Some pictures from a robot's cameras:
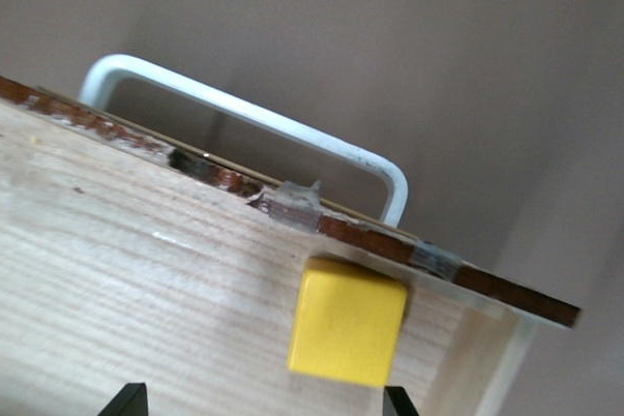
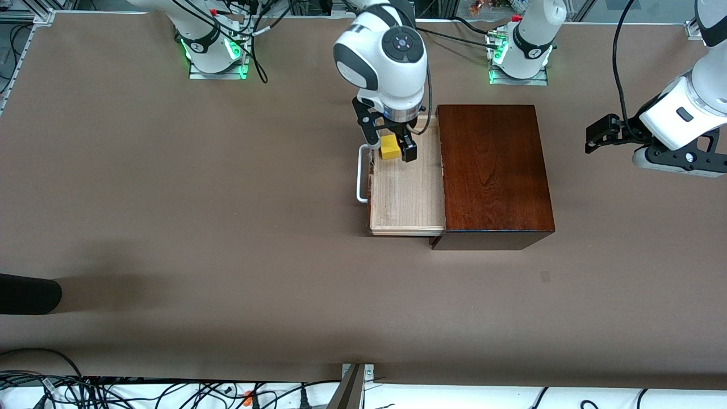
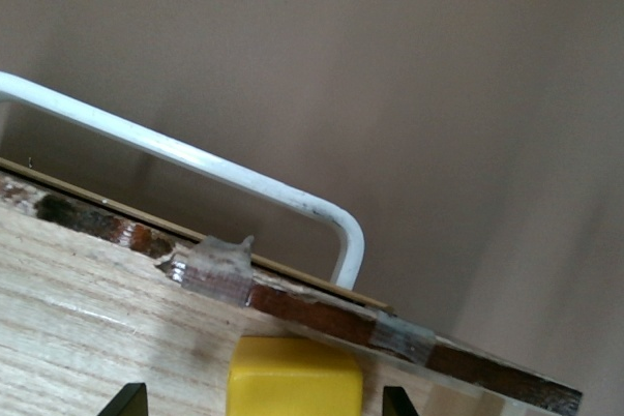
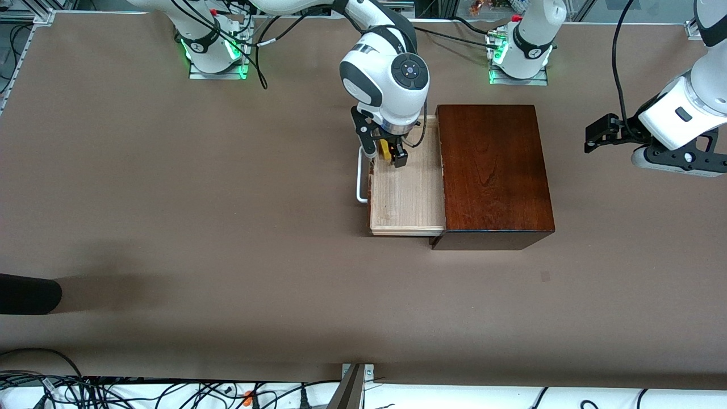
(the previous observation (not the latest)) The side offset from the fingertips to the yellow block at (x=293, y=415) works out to 10 millimeters right.
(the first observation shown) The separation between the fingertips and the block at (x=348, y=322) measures 53 millimeters.
